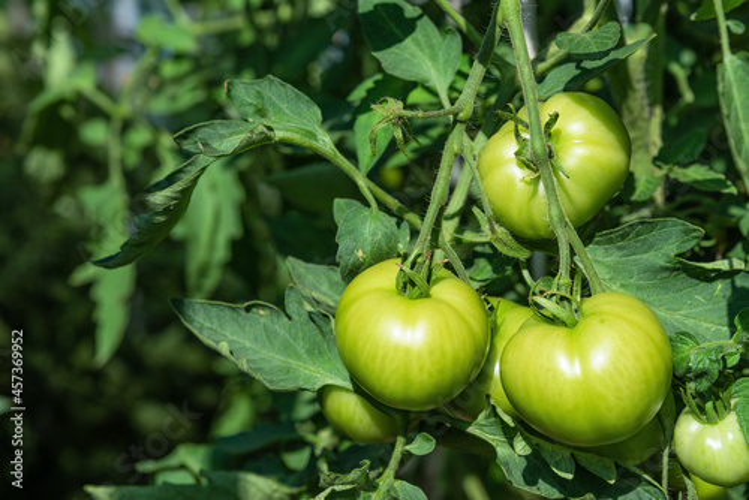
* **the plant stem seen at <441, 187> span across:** 7mm
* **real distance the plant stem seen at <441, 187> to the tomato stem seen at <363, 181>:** 51mm
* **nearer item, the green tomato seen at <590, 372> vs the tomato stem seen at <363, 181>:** the green tomato
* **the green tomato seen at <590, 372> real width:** 68mm
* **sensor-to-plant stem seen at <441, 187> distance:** 503mm
